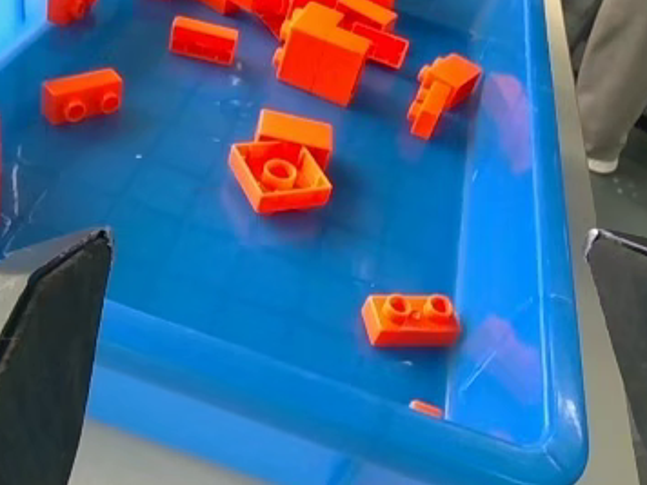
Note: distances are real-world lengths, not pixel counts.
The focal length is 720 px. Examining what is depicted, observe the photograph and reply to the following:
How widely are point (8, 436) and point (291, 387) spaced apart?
0.091 meters

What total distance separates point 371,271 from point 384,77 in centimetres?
14.4

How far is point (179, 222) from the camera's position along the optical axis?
0.258m

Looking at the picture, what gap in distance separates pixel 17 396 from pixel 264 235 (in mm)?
197

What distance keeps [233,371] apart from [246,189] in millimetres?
124

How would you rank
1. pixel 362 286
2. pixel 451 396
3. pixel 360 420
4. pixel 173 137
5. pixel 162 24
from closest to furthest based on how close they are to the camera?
pixel 360 420 < pixel 451 396 < pixel 362 286 < pixel 173 137 < pixel 162 24

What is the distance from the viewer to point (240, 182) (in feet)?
0.887

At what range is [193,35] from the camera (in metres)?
0.330

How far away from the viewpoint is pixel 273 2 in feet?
1.235

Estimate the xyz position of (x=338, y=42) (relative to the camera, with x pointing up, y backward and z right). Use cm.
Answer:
(9.1, -32.5, 0.7)

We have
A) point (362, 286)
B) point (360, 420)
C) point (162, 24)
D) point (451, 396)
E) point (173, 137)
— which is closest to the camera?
point (360, 420)

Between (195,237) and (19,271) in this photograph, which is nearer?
(19,271)

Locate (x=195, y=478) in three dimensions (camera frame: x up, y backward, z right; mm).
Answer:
(-64, -197, -35)

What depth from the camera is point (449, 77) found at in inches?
14.15

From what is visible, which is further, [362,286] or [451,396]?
[362,286]

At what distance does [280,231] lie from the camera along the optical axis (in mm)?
269

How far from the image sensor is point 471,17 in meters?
0.440

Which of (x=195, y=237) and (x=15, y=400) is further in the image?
(x=195, y=237)

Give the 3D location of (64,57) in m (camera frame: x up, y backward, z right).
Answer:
(0.082, -0.310, -0.114)

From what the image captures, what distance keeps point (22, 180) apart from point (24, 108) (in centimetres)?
4.4

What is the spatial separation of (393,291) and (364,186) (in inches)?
2.31

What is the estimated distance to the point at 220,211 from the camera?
267 mm

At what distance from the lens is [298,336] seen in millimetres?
236
